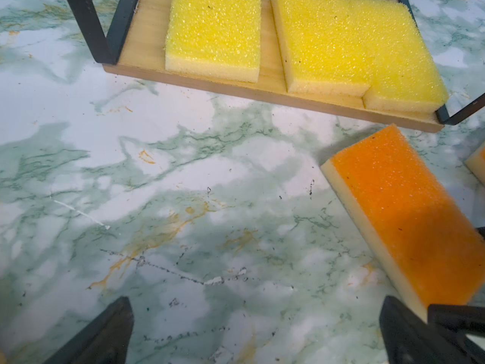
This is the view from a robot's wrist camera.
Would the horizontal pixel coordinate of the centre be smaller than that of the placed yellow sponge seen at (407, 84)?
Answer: yes
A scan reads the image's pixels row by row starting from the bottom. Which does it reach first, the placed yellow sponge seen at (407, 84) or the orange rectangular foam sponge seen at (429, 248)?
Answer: the orange rectangular foam sponge
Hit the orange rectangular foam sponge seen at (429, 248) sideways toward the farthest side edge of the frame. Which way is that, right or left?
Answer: left
